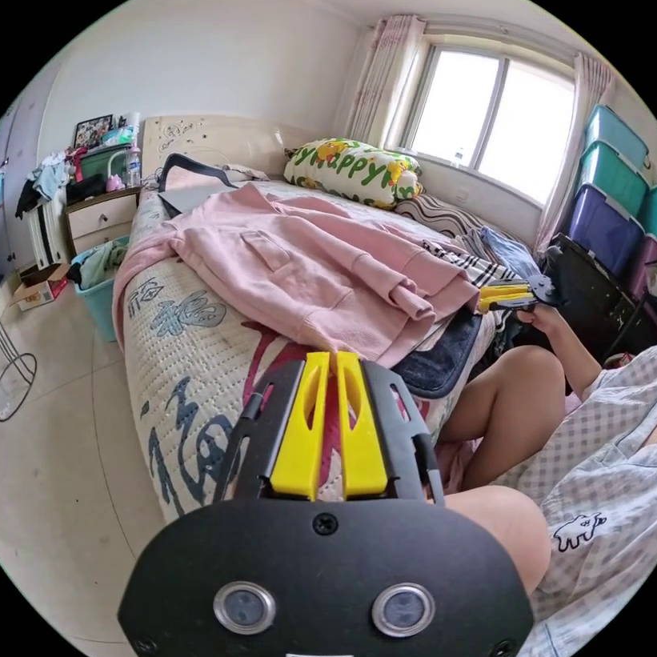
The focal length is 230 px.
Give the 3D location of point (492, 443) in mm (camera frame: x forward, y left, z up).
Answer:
(360, -350, -237)

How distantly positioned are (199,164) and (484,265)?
1834mm

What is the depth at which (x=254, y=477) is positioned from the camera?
0.189 ft

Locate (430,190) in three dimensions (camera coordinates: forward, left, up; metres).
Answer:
(1.664, -0.887, 1.234)

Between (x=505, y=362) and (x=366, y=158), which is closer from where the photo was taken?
(x=505, y=362)

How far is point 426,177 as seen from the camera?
1651 mm

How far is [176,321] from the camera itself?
8.89 inches

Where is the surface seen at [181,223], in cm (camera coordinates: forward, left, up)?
(43.4, 34.3, 25.1)

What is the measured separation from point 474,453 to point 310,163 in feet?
6.960

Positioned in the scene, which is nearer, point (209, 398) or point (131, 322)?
point (209, 398)

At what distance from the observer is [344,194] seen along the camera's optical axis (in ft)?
5.351

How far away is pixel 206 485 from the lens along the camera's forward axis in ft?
0.382

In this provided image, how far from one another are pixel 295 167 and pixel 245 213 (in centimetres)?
155.0

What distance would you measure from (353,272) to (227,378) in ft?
0.704

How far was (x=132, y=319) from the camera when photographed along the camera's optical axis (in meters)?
0.246

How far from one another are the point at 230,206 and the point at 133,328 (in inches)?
19.16

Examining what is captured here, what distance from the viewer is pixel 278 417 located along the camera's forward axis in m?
0.080

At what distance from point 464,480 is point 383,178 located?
176.5 cm

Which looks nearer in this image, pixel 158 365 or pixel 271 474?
pixel 271 474

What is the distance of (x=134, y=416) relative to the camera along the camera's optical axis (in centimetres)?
17.1

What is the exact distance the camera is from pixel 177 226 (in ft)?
1.387

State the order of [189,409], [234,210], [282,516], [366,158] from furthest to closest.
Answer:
[366,158] > [234,210] > [189,409] > [282,516]

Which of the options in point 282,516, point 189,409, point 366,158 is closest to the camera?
point 282,516
